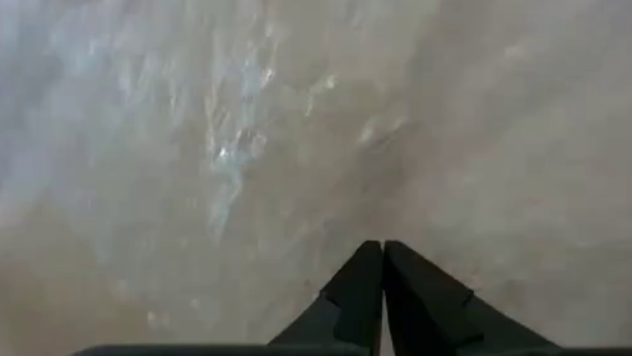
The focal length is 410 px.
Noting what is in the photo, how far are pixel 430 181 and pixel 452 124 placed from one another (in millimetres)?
19

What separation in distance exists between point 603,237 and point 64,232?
16.7 cm

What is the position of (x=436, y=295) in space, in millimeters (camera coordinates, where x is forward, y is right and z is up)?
(72, 22, -21)

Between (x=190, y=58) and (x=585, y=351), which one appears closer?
(x=585, y=351)

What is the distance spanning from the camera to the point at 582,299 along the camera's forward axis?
119 millimetres

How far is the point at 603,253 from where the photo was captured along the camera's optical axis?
118mm

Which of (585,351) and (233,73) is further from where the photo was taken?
(233,73)

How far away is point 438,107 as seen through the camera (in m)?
0.123

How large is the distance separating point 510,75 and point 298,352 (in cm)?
11.4

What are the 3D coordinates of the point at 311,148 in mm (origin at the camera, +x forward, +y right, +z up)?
(127, -1, 9)

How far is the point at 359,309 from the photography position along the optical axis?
0.067m

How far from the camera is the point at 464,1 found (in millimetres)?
122

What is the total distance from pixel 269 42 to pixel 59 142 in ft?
0.239

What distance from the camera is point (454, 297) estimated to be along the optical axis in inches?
2.78

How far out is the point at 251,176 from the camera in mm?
129

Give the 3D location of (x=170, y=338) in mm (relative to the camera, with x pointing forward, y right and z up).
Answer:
(131, -46, -50)

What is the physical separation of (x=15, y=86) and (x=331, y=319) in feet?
0.426

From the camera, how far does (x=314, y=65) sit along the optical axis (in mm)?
126

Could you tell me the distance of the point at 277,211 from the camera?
0.128 meters

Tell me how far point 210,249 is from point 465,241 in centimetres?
7.8
